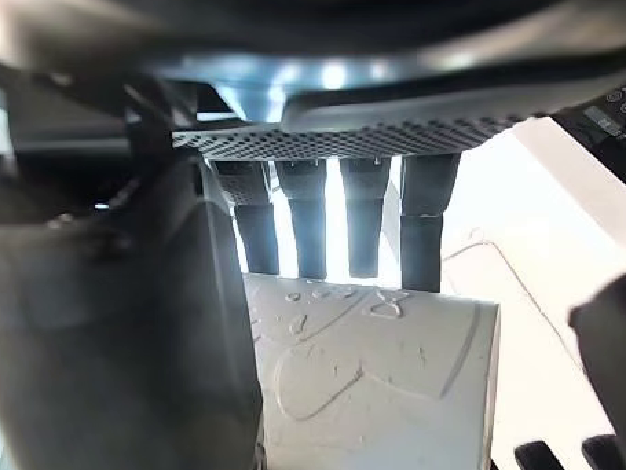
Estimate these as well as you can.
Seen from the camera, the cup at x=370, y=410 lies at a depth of 4in.
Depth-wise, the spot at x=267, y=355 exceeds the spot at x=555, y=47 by 2in.
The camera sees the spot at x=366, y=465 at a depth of 3in.
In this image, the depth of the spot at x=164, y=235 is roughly 2in.
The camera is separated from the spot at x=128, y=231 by 2in.
